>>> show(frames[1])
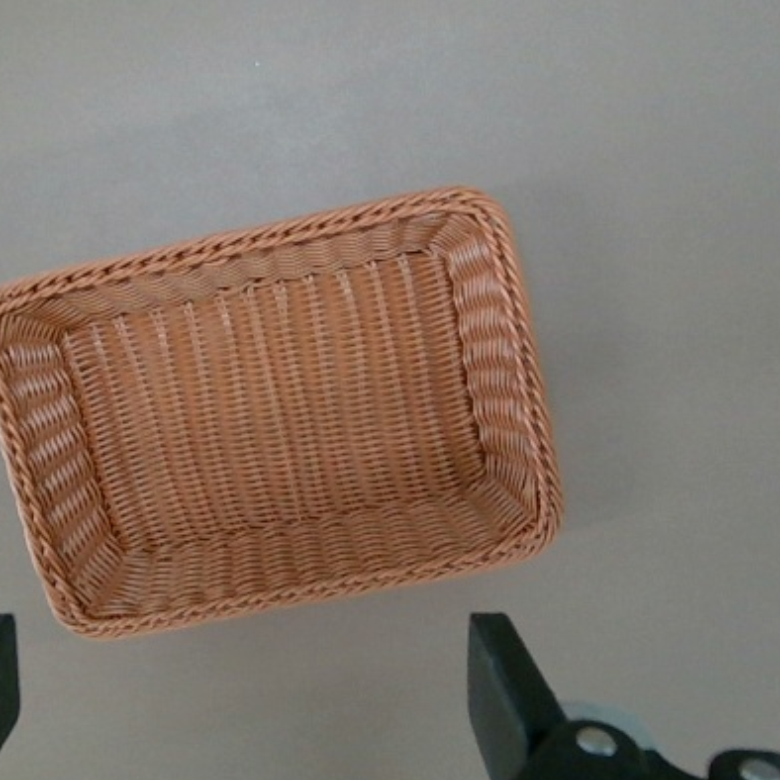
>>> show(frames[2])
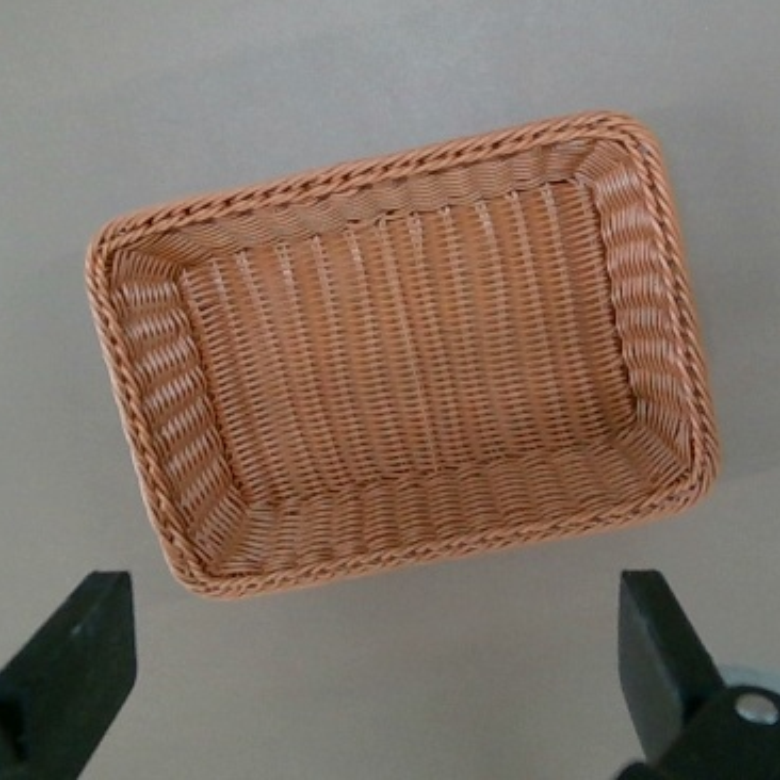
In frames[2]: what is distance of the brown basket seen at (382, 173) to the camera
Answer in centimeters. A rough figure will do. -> 47cm
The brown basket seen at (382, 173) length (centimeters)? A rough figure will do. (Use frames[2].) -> 34cm
